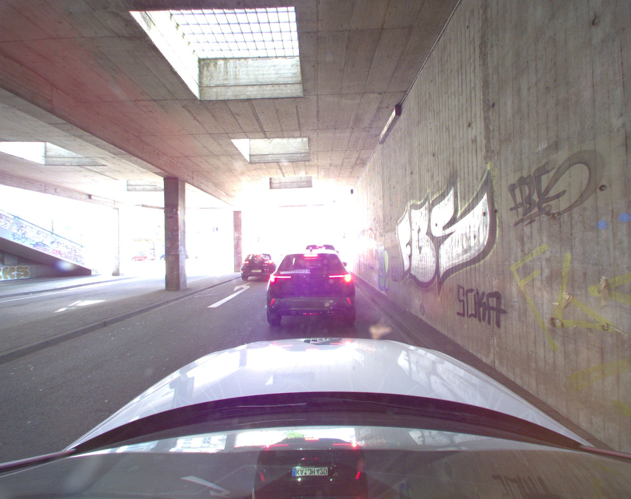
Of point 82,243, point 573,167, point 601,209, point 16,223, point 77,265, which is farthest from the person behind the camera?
point 82,243

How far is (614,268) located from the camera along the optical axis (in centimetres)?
165

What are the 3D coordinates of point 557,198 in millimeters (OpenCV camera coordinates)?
(2045, -425, 2036)

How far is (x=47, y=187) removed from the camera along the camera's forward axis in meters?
11.5

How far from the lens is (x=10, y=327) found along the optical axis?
452cm

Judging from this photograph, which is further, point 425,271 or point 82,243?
point 82,243

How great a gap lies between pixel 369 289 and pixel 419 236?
3.94 m

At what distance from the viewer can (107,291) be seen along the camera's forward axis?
376 inches

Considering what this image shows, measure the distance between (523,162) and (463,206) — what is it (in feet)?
3.31

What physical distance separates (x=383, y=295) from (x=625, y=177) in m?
5.99

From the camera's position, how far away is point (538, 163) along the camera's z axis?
86.1 inches

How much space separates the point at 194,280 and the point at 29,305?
5.69m

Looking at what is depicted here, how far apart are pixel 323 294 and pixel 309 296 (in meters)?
0.27

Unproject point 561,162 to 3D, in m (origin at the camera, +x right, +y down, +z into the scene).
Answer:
(2.03, -0.71, 1.98)

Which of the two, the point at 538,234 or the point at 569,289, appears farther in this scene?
the point at 538,234

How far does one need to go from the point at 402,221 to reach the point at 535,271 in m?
3.62

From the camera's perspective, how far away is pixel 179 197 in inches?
339

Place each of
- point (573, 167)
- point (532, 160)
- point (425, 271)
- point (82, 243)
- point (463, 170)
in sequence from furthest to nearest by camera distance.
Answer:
point (82, 243)
point (425, 271)
point (463, 170)
point (532, 160)
point (573, 167)

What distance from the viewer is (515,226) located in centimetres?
246

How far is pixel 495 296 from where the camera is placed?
2.75m

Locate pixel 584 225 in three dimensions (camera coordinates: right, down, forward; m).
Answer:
(2.05, -0.17, 1.83)

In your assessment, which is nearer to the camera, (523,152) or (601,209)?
(601,209)

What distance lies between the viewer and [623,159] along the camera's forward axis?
1.59 meters
